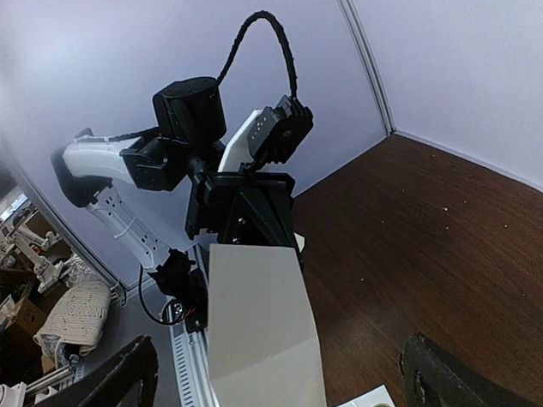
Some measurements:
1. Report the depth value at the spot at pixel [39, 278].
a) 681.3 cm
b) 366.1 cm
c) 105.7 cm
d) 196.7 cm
c
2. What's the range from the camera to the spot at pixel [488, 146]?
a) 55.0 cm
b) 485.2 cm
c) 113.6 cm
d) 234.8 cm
a
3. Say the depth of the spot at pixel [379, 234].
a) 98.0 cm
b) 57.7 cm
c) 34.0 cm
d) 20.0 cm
b
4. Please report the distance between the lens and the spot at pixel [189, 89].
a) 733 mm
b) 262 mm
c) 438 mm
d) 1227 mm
b
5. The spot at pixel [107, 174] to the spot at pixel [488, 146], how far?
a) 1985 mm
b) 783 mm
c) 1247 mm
b
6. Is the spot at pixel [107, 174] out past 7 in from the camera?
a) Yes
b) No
a
